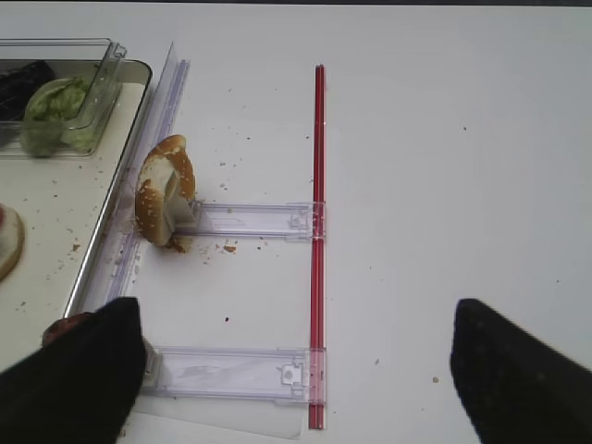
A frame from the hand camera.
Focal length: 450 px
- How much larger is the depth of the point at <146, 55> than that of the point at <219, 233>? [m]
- 0.155m.
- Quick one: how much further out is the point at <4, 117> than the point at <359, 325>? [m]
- 0.114m.
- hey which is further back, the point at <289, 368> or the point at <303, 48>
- The point at <303, 48>.
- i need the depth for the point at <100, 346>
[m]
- 0.096m.
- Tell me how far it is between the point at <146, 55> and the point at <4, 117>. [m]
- 0.175m.
